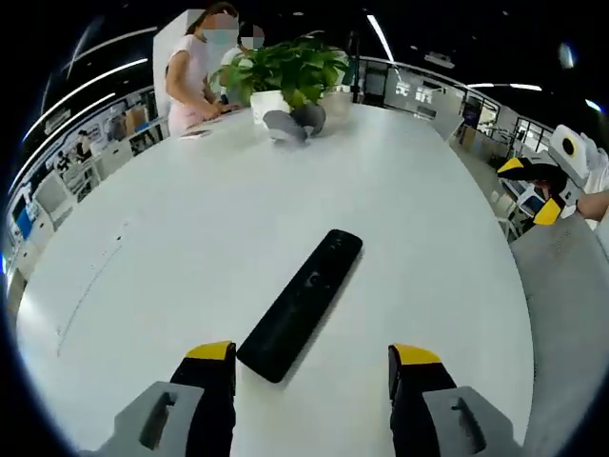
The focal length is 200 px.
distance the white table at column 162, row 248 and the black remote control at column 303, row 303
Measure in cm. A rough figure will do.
19 centimeters
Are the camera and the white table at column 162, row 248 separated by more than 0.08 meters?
yes
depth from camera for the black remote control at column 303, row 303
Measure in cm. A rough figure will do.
15 centimeters
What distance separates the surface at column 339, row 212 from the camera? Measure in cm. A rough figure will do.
25 centimeters
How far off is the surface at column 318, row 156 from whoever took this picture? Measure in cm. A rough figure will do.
37 centimeters
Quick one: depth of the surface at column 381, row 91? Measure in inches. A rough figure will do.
164 inches
